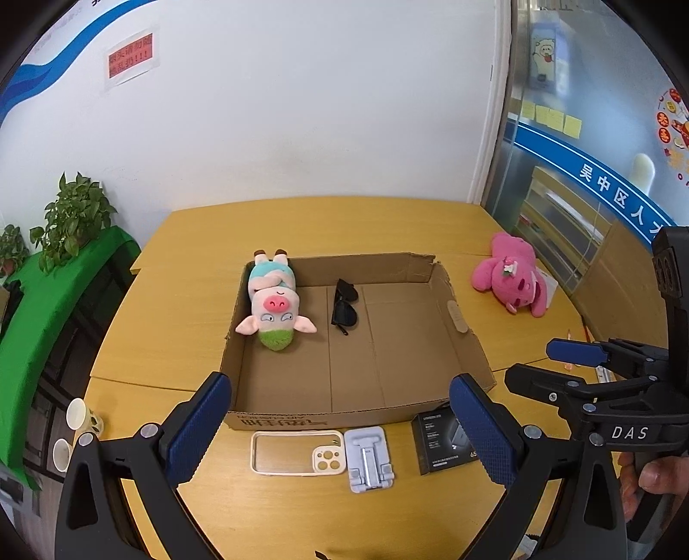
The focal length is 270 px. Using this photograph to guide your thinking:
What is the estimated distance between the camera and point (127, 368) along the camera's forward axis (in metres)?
0.425

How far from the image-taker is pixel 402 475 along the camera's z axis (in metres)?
0.338

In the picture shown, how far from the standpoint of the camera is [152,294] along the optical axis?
0.579 meters

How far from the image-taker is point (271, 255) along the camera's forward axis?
2.309 ft

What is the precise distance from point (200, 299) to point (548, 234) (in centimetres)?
113.9

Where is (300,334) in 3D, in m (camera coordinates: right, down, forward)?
(-0.082, 0.077, 0.519)

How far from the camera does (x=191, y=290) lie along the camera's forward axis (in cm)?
59.5

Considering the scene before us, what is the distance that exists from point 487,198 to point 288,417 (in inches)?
46.36

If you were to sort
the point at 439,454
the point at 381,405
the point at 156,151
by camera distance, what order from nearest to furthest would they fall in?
the point at 439,454 < the point at 381,405 < the point at 156,151

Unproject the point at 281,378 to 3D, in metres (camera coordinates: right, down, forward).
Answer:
(-0.107, 0.150, 0.450)

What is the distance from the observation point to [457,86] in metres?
0.682

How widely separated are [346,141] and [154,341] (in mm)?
873

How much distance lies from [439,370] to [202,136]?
3.435 ft

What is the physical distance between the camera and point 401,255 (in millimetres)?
593

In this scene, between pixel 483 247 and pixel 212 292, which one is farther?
pixel 483 247

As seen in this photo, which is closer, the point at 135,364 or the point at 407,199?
the point at 135,364

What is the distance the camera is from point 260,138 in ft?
2.606
